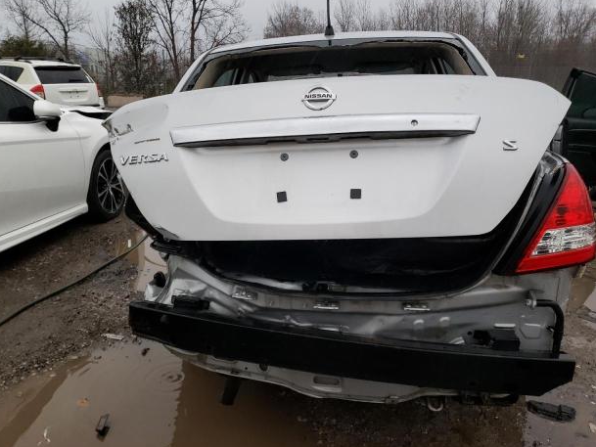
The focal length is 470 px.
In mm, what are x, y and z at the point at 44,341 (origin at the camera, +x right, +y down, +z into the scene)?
(-1566, 732, 2908)

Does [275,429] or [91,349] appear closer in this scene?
[275,429]

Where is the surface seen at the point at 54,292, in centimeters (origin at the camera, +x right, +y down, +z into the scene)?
(-178, 51, 345)

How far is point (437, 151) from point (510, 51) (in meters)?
26.8

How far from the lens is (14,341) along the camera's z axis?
2.90 metres

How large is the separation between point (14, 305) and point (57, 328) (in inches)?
21.3

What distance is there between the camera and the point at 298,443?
2161mm

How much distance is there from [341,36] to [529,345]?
87.3 inches

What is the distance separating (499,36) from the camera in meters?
24.9

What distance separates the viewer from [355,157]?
1608 millimetres

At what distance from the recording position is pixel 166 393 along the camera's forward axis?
8.12ft

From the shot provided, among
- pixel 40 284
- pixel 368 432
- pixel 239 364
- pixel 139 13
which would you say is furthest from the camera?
pixel 139 13

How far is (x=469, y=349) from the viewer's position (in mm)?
1521

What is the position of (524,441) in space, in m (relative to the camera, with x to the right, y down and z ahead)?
(1.04, 1.00, 2.14)

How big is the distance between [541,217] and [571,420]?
1.33 meters

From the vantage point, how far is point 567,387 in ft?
8.23

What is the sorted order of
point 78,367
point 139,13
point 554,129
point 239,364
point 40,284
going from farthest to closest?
point 139,13 > point 40,284 > point 78,367 > point 239,364 > point 554,129

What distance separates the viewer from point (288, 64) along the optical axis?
3.14 metres

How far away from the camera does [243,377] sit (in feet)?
6.15

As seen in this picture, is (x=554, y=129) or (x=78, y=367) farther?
(x=78, y=367)

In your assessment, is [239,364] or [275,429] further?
[275,429]

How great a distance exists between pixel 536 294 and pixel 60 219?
12.7ft

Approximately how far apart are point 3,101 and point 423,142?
3.61 m
